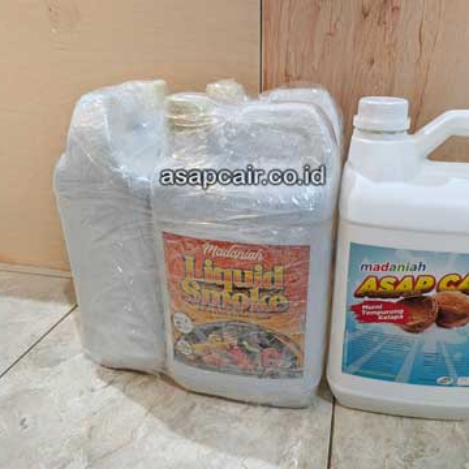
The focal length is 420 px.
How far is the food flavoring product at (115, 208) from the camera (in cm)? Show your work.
Edges: (109, 85), (108, 366)
Physical size: about 35.8 cm
Size in the image = sqrt((109 - 108)^2 + (366 - 85)^2) = 281 px
Depth = focal length * physical size / size in the image = 420 * 35.8 / 281 = 53.5 cm
